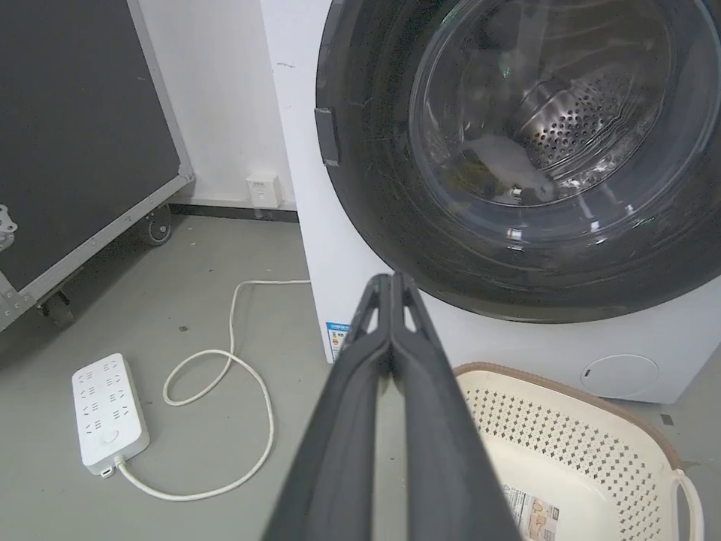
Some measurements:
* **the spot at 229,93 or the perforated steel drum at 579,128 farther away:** The spot at 229,93.
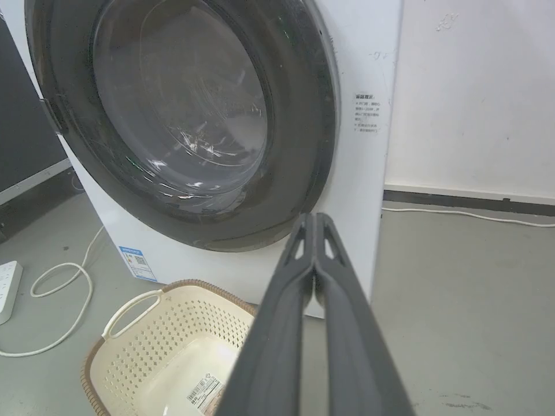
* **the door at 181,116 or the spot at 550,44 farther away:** The spot at 550,44.
